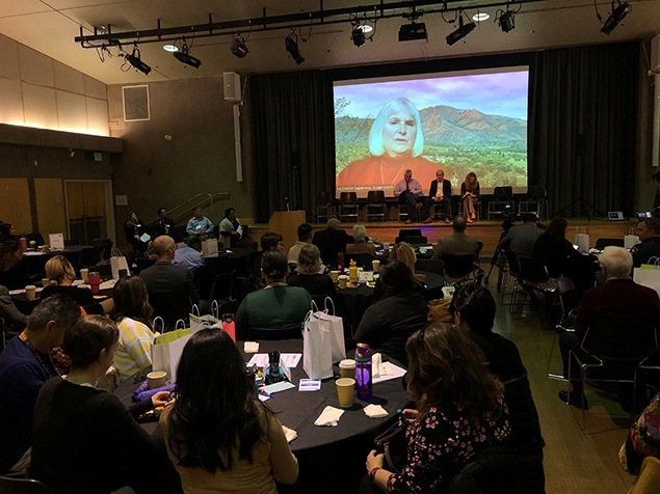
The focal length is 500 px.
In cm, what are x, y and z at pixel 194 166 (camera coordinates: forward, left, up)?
(1359, 368, 219)

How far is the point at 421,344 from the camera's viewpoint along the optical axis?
72.3 inches

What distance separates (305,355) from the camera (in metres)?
2.56

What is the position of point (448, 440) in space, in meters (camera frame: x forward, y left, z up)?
(1.66, -0.39, -0.64)

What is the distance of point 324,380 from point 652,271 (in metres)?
2.72

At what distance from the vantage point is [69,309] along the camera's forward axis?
2.56 metres

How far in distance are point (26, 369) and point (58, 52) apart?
451 inches

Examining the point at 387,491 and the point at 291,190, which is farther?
the point at 291,190

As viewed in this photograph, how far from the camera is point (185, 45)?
32.9ft

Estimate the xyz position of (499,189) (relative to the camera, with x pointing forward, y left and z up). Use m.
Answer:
(11.35, -3.85, 1.31)

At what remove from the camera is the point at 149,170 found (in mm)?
13859

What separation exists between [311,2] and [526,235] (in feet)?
18.7

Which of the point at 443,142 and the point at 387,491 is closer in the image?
the point at 387,491

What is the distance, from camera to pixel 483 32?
10.4m

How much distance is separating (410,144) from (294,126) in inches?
122

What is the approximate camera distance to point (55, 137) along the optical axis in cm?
1128

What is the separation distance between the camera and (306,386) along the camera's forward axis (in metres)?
2.48

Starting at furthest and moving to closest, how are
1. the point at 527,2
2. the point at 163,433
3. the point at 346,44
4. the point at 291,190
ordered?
the point at 291,190
the point at 346,44
the point at 527,2
the point at 163,433

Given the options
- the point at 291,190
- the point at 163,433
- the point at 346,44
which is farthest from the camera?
the point at 291,190

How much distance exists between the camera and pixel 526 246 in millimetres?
6664

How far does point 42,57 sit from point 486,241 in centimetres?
1099

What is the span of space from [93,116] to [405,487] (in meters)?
14.0

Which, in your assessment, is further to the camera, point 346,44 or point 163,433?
point 346,44
